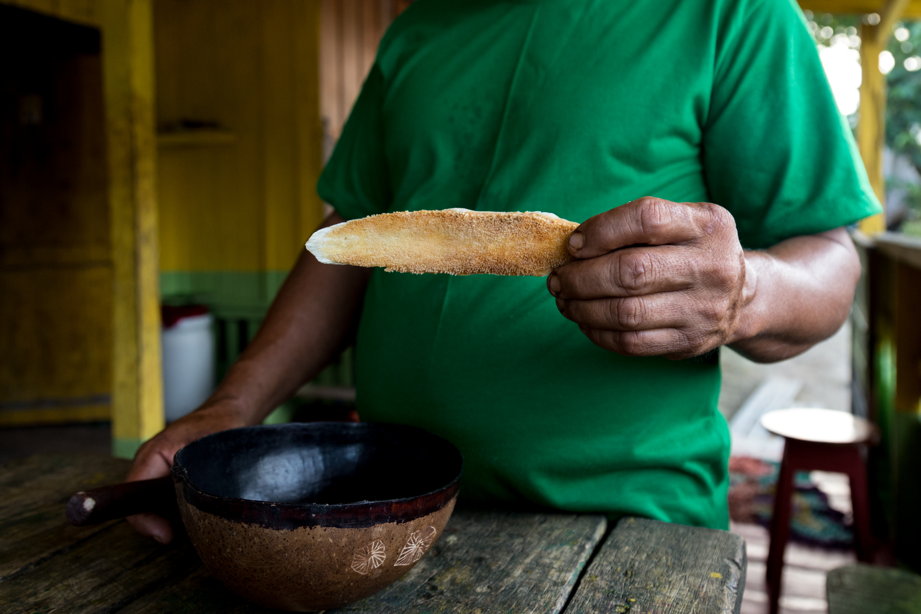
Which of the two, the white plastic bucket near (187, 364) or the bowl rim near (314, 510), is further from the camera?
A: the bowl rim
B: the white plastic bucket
B
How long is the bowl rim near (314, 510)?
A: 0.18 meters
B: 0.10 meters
A
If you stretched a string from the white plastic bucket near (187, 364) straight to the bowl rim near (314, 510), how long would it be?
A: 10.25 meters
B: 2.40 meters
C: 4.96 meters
B
